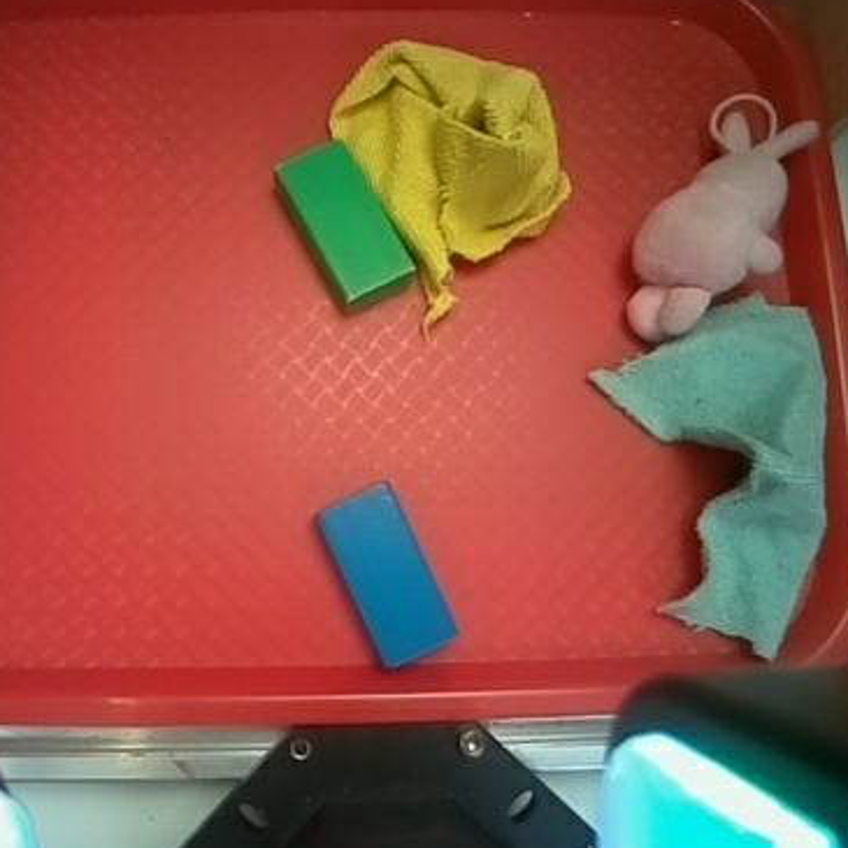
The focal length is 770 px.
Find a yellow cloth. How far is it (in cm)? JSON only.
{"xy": [465, 145], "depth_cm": 27.7}
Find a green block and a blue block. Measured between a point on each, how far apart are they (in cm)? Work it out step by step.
Green block: at (347, 226), depth ≈ 29.1 cm
Blue block: at (386, 575), depth ≈ 27.7 cm
Offset across the image ≈ 13.2 cm
Depth offset = 29.1 - 27.7 = 1.4 cm
Straight-line distance = √(offset across the image² + depth offset²) = √(13.2² + 1.4²) = 13.3 cm
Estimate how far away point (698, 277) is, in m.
0.276
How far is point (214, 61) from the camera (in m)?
0.306
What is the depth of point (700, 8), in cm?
31.0
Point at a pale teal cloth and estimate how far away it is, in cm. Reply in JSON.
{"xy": [788, 419], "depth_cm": 27.3}
